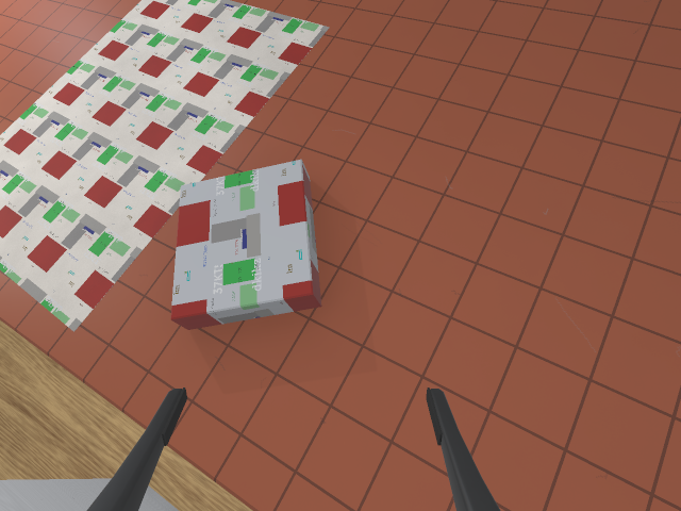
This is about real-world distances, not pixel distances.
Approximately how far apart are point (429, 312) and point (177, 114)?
255mm

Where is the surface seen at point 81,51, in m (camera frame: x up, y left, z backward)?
(0.193, 0.246, -0.417)

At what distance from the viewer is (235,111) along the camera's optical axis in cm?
33.9

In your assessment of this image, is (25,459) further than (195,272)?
Yes

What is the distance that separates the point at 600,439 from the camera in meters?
0.199

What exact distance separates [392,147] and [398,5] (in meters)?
0.145

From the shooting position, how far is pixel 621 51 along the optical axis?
0.960 feet

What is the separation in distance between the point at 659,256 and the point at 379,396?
163mm

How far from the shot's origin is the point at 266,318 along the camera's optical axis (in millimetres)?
258

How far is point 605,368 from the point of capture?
0.693ft

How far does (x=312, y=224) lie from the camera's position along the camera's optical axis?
0.895 feet

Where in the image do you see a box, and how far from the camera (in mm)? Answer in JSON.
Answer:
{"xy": [245, 247], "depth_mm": 257}

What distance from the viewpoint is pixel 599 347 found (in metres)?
0.216

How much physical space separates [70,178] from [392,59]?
0.264 metres

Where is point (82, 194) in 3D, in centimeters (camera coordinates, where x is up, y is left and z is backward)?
(4.6, 19.5, -33.2)

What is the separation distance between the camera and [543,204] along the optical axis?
0.255 metres

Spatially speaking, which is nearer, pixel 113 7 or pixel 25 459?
pixel 113 7

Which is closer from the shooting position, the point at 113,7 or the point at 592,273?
the point at 592,273
